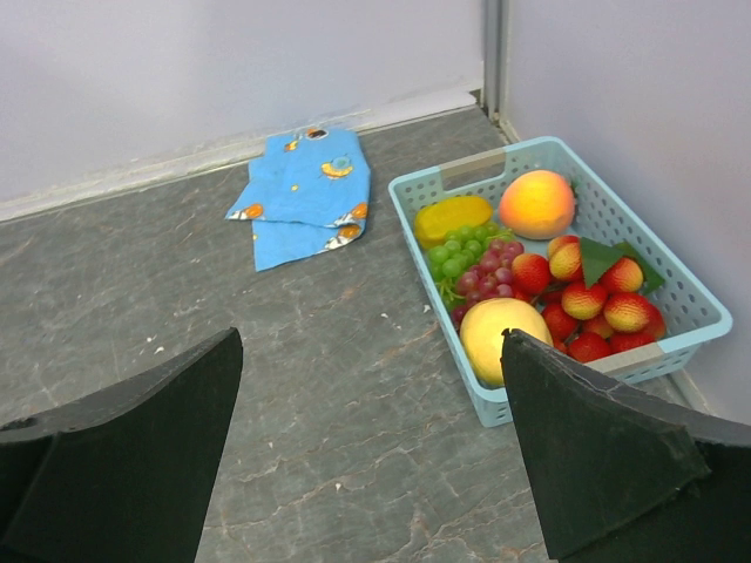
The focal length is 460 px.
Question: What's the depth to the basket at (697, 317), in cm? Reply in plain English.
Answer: From the viewpoint of this photo, the basket at (697, 317) is 37.4 centimetres away.

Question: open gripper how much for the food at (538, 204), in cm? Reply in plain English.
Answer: The true width of the food at (538, 204) is 7.8 centimetres.

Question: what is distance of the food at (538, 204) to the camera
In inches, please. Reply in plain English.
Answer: The food at (538, 204) lies at roughly 19.4 inches from the camera.

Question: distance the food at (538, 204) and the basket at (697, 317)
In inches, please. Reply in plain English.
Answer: The food at (538, 204) and the basket at (697, 317) sit about 7.4 inches from each other.

